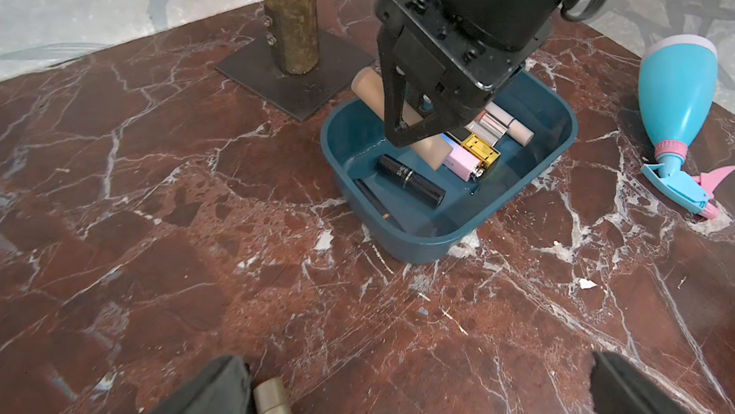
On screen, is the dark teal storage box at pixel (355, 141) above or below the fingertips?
In the photo, the dark teal storage box at pixel (355, 141) is above the fingertips.

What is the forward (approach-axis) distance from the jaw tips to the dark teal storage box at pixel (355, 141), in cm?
About 28.4 cm along the axis.

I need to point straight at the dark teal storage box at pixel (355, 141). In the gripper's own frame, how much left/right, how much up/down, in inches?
Go 2.4 in to the left and 2.2 in down.

